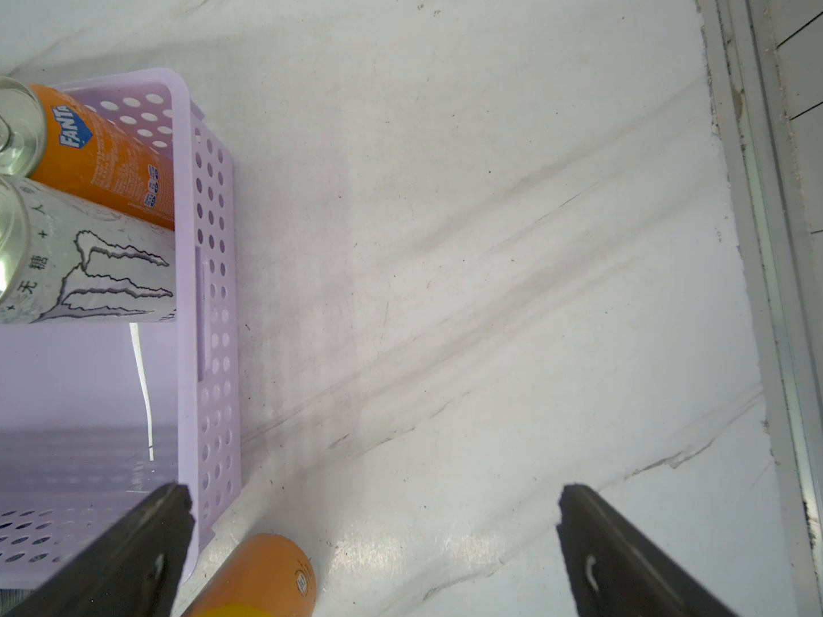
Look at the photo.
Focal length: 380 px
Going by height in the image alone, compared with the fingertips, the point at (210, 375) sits higher.
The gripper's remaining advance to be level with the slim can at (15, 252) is 0.07 m.
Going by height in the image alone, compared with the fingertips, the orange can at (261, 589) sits lower.
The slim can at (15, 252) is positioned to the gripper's left.
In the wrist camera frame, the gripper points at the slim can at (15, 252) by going up.
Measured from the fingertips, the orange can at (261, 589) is 0.16 m away.
